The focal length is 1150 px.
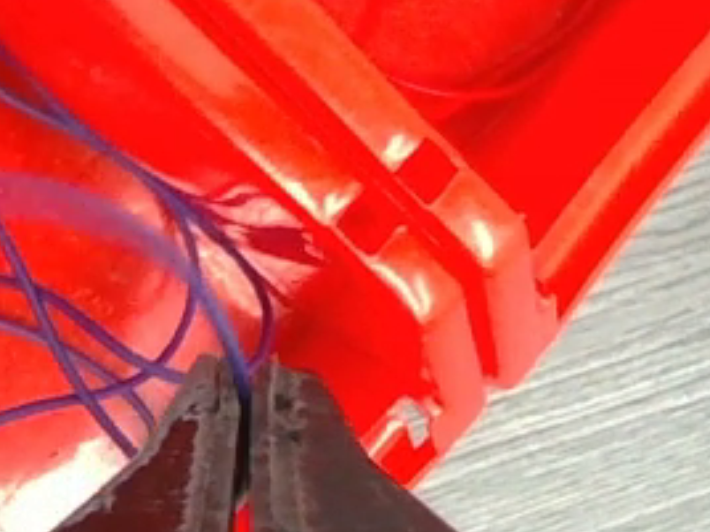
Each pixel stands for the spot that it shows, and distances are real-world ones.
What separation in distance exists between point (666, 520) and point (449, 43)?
0.396 ft

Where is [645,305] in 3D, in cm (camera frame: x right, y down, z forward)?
(6.4, 0.9, 26.1)

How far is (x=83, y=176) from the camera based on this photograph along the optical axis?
0.213 metres

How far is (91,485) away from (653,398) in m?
0.127

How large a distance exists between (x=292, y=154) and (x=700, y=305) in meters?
0.147

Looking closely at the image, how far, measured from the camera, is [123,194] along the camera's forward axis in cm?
21.6

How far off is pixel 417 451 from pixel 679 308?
0.092 m

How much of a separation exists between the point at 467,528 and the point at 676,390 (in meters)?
0.058

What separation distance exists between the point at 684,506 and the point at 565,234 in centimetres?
10.1

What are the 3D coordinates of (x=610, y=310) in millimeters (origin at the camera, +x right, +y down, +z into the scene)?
(56, 10, 258)

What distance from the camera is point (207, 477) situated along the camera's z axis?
10.0 cm

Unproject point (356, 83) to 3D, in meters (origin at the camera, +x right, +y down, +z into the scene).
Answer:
(0.000, -0.023, 0.146)

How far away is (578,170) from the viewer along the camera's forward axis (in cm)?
20.3

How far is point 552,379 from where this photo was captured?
0.834 feet

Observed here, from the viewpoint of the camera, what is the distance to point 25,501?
0.216 meters

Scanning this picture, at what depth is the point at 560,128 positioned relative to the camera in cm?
21.9

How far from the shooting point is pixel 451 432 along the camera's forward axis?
0.651 ft

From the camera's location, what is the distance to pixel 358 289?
6.57 inches
